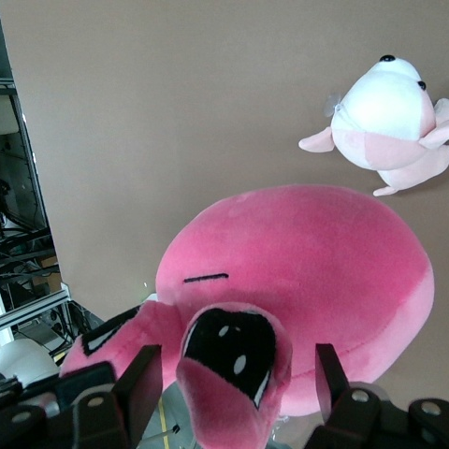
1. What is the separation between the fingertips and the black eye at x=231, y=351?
0.5 cm.
